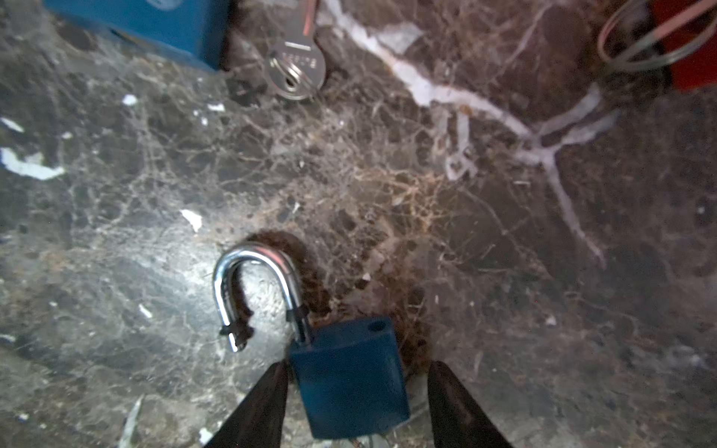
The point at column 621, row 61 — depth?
3.1 inches
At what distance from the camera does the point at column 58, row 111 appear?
3.3 inches
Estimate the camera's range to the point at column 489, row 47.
3.2 inches
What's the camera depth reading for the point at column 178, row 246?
3.6 inches
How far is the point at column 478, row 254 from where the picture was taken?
3.6 inches
